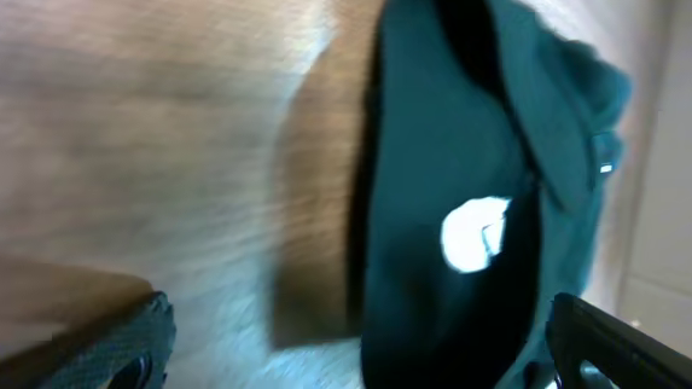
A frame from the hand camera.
- Should the gripper go up or down in the onboard camera view so it's aimed squarely at the cloth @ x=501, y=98? Tell me briefly.
- It's up.
- For the cloth, what's the left/right correction for the gripper? Answer in m. No need to be exact. Tell me briefly.
- Roughly 0.06 metres to the right for the cloth.
- Ignoring left-right and up-down, how far ahead of the fingers along the approach axis is the cloth? Answer in m. No need to be exact. Tell me briefly.
- Approximately 0.09 metres.
